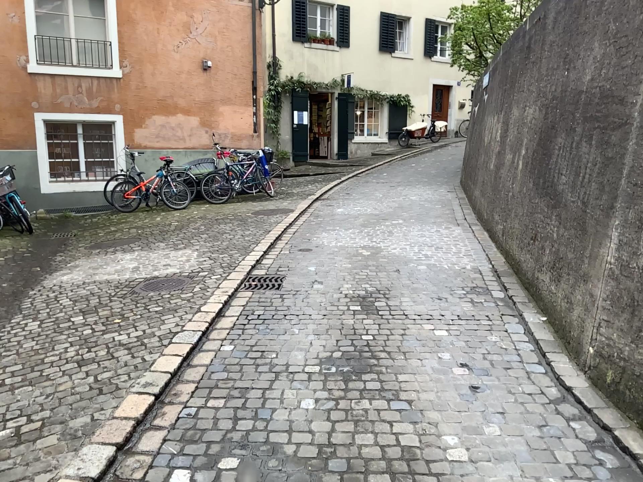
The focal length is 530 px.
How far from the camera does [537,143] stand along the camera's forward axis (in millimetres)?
4789

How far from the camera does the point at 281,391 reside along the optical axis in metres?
2.97

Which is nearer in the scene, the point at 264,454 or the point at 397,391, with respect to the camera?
the point at 264,454

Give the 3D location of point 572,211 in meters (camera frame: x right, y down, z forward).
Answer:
(1.72, -0.20, 3.59)

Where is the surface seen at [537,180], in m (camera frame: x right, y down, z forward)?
(1.91, -0.52, 4.62)

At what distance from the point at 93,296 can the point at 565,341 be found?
3880 millimetres

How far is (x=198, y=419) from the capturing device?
2709 millimetres

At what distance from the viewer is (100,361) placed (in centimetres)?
335

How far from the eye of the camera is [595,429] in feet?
8.42

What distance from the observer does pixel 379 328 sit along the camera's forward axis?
380 centimetres

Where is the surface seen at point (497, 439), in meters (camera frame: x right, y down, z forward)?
(0.85, 0.93, 2.50)

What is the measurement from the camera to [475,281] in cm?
484

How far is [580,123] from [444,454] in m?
2.50

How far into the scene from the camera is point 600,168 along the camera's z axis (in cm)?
318

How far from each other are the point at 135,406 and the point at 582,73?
3.60 meters

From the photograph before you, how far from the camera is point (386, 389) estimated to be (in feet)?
9.71

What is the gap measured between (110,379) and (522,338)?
261cm

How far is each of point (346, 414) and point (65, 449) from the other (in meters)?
1.33

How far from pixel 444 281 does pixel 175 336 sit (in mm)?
2450
